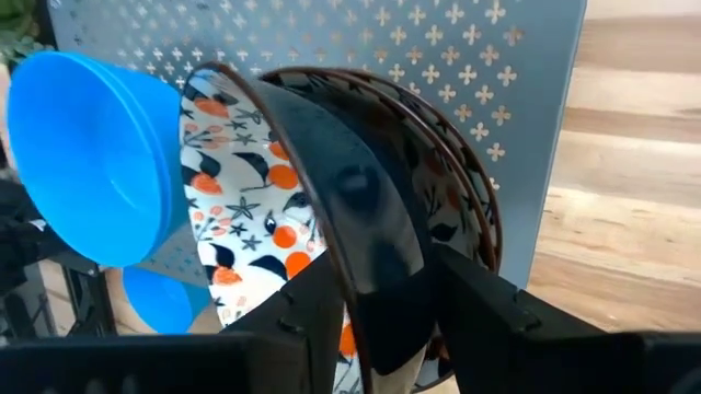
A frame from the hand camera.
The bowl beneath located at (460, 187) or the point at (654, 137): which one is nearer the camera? the bowl beneath located at (460, 187)
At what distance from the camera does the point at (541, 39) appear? approximately 5.4in
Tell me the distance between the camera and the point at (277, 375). approximately 1.7in
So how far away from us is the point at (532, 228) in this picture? approximately 6.3in
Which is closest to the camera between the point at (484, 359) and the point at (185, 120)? the point at (484, 359)
